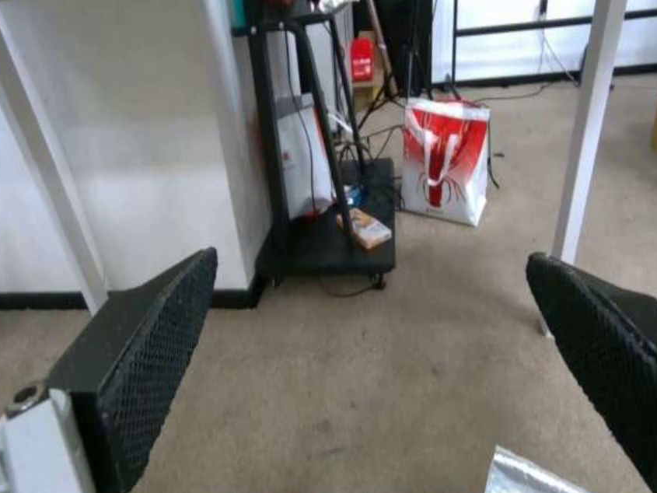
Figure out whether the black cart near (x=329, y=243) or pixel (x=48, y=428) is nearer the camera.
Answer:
pixel (x=48, y=428)
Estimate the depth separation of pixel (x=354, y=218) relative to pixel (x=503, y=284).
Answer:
0.158 m
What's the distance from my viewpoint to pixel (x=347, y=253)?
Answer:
1.103 m
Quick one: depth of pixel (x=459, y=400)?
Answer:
0.787 m
